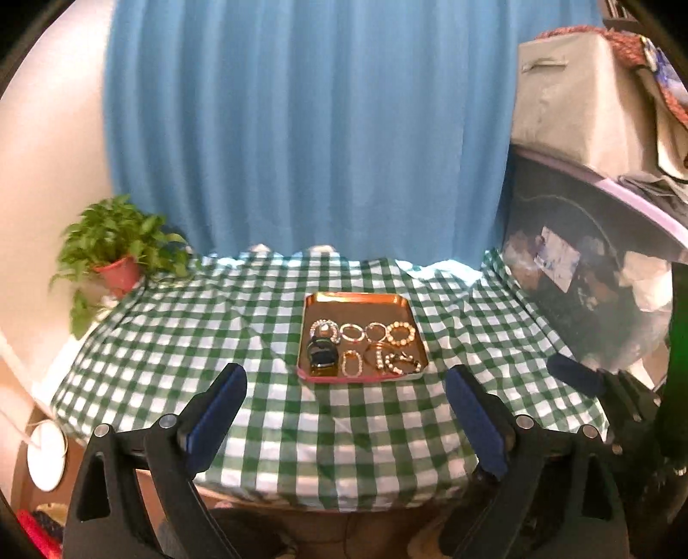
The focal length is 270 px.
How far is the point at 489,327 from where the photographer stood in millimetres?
596

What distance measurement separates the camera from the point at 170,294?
643 millimetres

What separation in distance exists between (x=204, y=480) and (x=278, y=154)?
2.398 feet

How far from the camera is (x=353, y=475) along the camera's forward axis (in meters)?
0.323

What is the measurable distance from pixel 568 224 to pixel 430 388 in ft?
1.643

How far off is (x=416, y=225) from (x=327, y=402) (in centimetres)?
52.6

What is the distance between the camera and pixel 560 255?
0.489m

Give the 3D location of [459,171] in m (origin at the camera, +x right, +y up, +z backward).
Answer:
(0.321, 0.334, -0.638)

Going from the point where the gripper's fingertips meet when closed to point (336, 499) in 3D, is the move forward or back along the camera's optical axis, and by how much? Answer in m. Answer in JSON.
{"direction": "forward", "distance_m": 0.166}

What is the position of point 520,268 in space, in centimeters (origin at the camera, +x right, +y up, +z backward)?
(54.1, 7.1, -68.9)

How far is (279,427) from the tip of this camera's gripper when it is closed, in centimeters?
33.3

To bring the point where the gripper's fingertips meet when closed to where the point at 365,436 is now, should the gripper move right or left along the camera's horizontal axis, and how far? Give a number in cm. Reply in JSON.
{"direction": "right", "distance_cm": 3.3}

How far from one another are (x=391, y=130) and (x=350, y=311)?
0.470m

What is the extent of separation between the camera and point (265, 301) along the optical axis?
25.33 inches

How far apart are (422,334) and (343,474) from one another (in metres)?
0.353

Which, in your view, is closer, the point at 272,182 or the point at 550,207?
the point at 550,207

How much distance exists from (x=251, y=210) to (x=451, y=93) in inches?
25.88

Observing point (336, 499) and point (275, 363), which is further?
point (275, 363)

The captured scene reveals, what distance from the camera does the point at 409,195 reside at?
0.669m

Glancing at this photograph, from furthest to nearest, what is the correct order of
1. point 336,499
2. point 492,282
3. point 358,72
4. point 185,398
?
point 492,282 > point 358,72 > point 185,398 > point 336,499

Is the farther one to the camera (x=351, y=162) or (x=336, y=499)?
(x=351, y=162)

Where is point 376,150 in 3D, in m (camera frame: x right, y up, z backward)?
(0.081, 0.358, -0.604)

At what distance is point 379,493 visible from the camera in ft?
0.978

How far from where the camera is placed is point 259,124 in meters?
0.587

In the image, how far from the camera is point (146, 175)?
58.2 centimetres

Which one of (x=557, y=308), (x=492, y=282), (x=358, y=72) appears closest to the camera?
(x=358, y=72)

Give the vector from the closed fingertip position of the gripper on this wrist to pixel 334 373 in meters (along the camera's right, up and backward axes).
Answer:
(-0.019, -0.121, -0.351)
